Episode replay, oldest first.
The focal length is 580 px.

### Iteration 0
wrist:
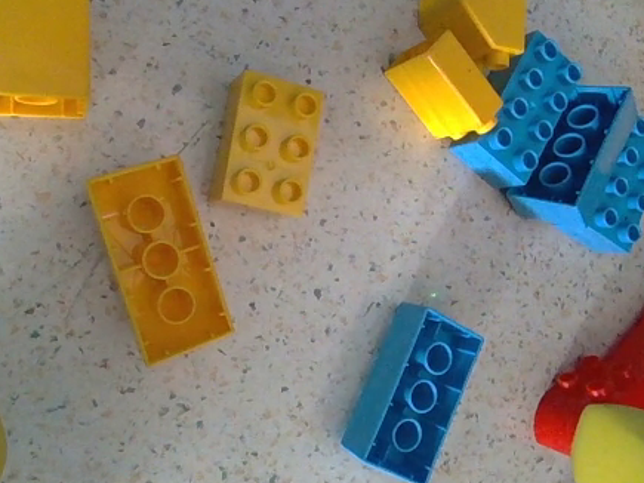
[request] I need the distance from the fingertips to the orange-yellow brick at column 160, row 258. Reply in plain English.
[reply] Distance from the fingertips to the orange-yellow brick at column 160, row 258: 11.1 centimeters.

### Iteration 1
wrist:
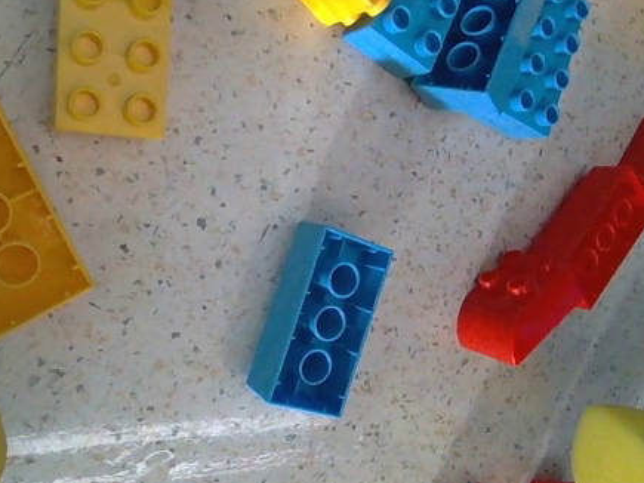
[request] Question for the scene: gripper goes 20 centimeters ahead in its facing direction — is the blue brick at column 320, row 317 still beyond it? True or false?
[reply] False.

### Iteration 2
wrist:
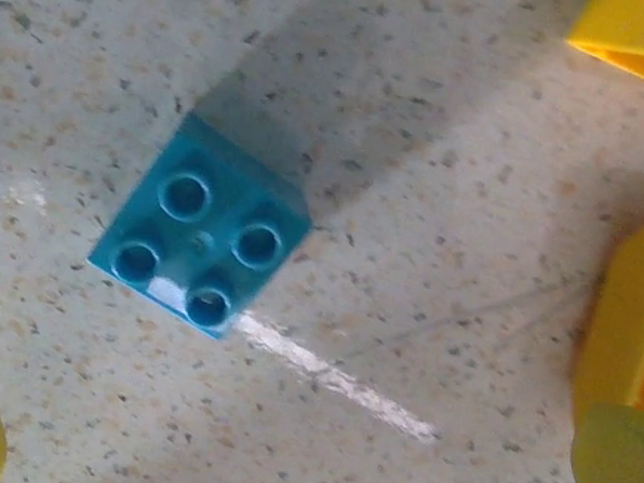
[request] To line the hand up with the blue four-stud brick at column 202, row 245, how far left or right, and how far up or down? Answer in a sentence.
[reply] Lining the jaws up with the blue four-stud brick at column 202, row 245 requires a translation of 1.6 centimeters to the left and 1.9 centimeters up.

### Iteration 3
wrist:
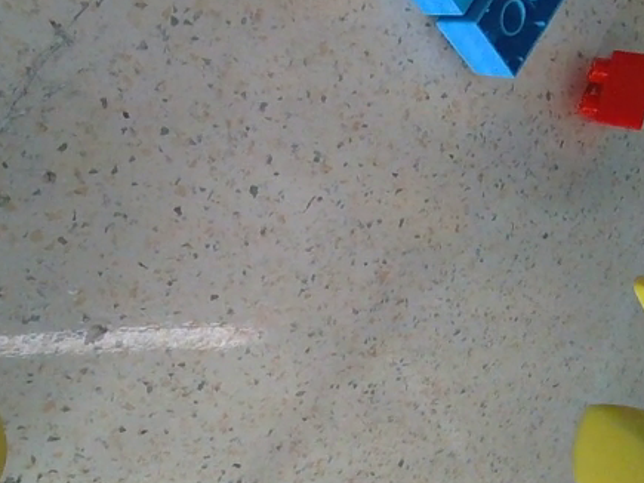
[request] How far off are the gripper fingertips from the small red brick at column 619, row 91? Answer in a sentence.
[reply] The small red brick at column 619, row 91 is located 24.0 centimeters from the end effector's fingertips.
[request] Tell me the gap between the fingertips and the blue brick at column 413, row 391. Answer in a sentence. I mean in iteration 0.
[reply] The gap from the gripper tips to the blue brick at column 413, row 391 is around 15.2 centimeters.
